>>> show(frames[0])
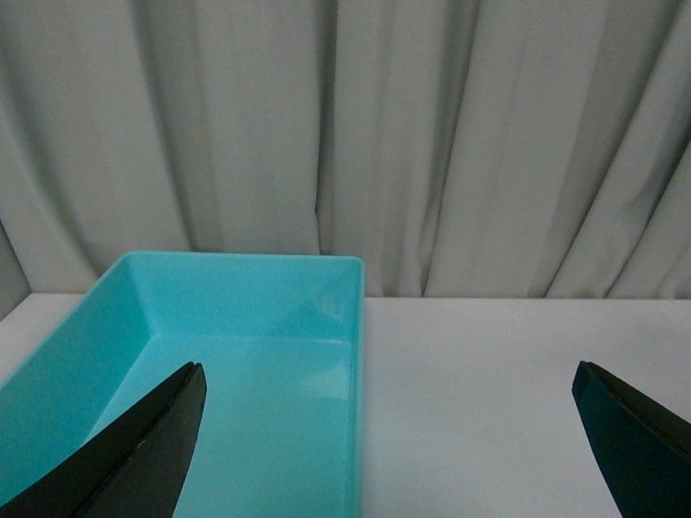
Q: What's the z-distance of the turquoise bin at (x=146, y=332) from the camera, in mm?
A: 480 mm
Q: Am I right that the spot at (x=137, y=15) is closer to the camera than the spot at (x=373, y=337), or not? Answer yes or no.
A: Yes
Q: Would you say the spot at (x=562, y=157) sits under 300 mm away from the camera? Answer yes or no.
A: No
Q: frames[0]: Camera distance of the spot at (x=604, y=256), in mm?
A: 544 mm
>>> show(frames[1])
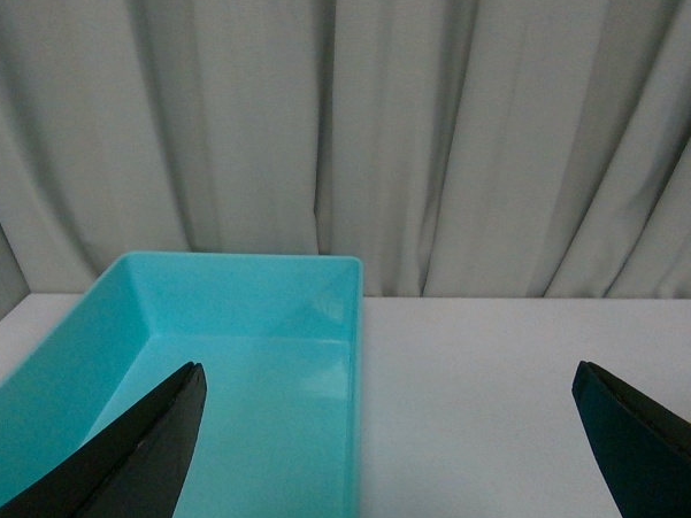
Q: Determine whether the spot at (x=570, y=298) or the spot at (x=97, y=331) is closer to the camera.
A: The spot at (x=97, y=331)
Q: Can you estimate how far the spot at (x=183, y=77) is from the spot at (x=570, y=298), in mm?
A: 509 mm
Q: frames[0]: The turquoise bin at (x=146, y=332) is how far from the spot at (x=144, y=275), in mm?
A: 66 mm
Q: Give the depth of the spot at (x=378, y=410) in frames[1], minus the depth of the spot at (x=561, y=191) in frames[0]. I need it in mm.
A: -83 mm
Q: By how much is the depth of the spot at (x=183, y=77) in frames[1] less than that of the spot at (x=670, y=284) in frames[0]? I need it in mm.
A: 133 mm
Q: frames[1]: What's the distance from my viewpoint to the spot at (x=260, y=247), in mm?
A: 513 mm
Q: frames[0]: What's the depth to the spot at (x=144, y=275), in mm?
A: 458 mm
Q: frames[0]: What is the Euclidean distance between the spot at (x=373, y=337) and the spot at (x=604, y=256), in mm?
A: 293 mm
